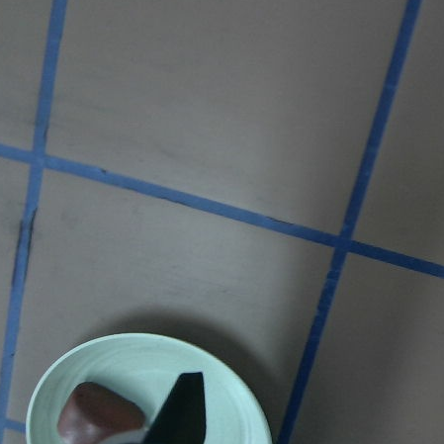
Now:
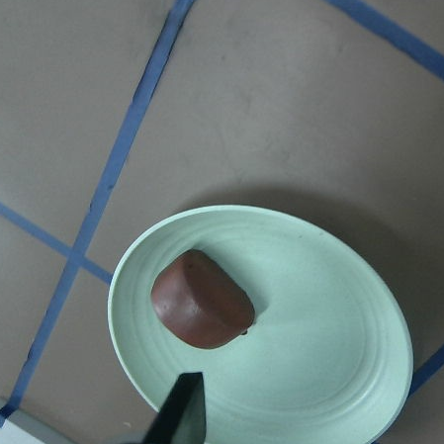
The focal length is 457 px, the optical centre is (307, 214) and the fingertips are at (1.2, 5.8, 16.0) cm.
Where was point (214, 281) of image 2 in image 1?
[103, 401]
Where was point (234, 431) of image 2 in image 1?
out of view
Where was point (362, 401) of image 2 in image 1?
out of view
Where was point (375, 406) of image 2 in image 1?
out of view
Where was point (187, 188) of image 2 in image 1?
[67, 337]
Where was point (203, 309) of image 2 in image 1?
[99, 426]
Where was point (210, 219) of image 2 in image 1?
[88, 354]
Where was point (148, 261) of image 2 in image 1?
[53, 403]
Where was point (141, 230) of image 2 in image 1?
[38, 379]
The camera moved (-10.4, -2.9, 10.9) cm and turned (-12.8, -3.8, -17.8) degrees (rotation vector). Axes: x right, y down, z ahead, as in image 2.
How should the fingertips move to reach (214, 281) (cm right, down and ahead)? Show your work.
In image 1: (103, 401)
Lens distortion: small
With the camera's turn undone = (103, 401) rotated by (12.8, 3.8, 17.8) degrees = (118, 228)
Disparity in x = 118 - 214 = -96 px
Pixels from centre = 118 - 307 = -189 px
Depth = (focal length · move right - pixels from centre · move ahead) / disparity = (457 · (-10.4) - (-189) · 10.9) / (-96) = (-4752.8 - (-2060.1)) / (-96) = -2692.7 / (-96) = 28.0 cm
Right of the camera = (x - centre x) · depth / focal length = (214 - 307) · 28.0 / 457 = -5.7 cm
Down from the camera = (y - centre y) · depth / focal length = (281 - 214) · 28.0 / 457 = 4.1 cm
Offset = (right, down, depth) - fingertips = (-5.7, 4.1, 28.0) - (1.2, 5.8, 16.0) = (-6.9, -1.7, 12.0) cm
Between the fingers? no
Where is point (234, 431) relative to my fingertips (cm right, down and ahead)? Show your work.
In image 1: out of view, so can't triangulate
Estimated depth ≈ 33.1 cm
Right of the camera = (x - centre x) · depth / focal length = (234 - 307) · 33.1 / 457 = -5.3 cm
Down from the camera = (y - centre y) · depth / focal length = (431 - 214) · 33.1 / 457 = 15.7 cm
Offset = (right, down, depth) - fingertips = (-5.3, 15.7, 33.1) - (1.2, 5.8, 16.0) = (-6.5, 9.9, 17.1) cm
Between the fingers? no
